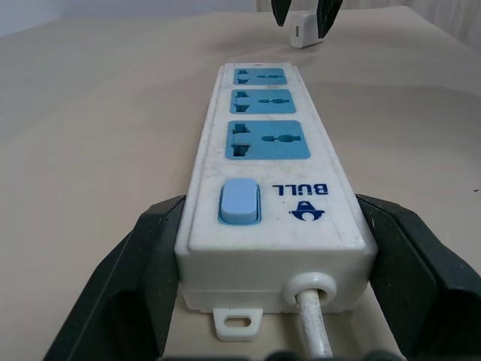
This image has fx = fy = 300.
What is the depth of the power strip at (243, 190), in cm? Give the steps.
True span ≈ 5.5 cm
Edges: (187, 195), (349, 183)
Span in pixels = √((349 - 187)² + (195 - 183)²) = 162 px
Depth = focal length · true span / span in pixels = 300 · 5.5 / 162 = 10.2 cm
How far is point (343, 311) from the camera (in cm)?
9.8
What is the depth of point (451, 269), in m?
0.061
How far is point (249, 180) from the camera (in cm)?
9.7
